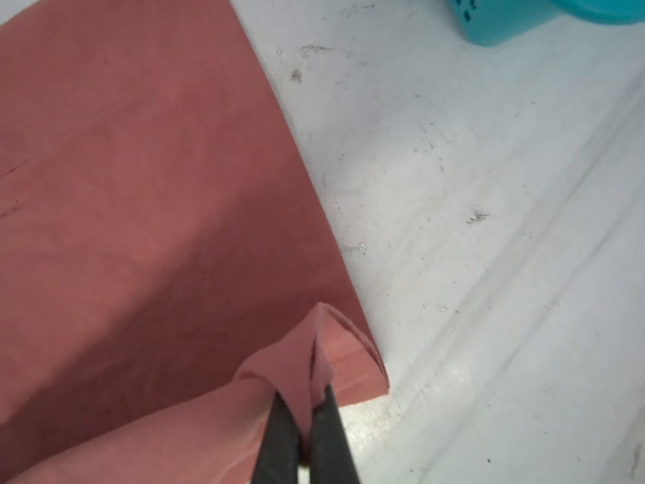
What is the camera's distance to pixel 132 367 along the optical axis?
217 mm

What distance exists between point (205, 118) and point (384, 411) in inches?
8.45

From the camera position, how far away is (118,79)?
205 millimetres

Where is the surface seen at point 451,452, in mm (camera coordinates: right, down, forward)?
(81, 124, 221)

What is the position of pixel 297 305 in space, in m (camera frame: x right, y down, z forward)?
(-0.017, 0.038, 0.214)

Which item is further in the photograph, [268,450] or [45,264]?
[45,264]

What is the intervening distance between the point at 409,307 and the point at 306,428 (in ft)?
0.489

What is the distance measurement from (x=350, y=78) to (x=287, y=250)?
4.45 inches

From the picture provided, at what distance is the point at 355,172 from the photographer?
21.0cm

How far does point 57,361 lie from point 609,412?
36.0cm

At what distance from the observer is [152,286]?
214mm

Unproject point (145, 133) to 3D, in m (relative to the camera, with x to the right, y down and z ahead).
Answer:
(-0.121, -0.069, 0.208)

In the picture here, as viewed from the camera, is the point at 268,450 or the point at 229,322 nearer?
the point at 268,450

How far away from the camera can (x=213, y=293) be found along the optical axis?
214mm

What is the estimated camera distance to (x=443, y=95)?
0.679 ft

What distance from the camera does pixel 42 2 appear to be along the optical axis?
0.202m

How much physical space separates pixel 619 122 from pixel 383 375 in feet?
0.685

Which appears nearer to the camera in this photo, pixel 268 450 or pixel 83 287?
pixel 268 450

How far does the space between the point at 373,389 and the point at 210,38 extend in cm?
24.2

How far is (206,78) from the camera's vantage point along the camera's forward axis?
20.6 centimetres

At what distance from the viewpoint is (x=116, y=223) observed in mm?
211
